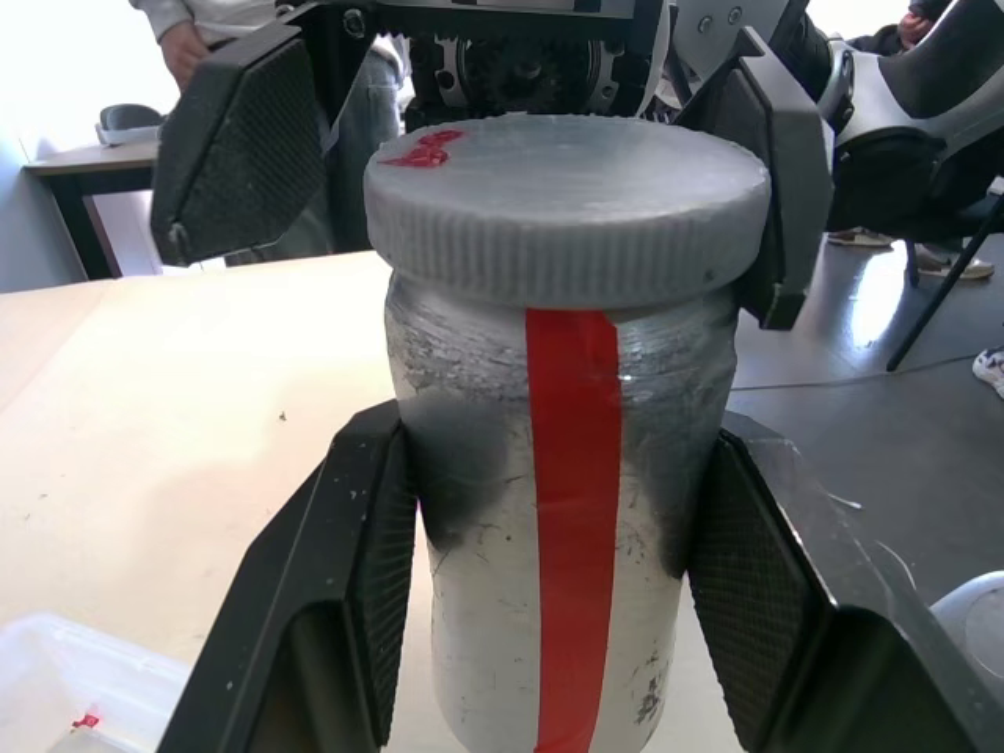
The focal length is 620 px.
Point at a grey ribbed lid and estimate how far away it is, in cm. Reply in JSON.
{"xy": [535, 210], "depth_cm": 5.8}
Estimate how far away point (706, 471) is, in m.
0.080
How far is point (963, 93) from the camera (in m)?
0.288
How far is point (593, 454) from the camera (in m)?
0.067
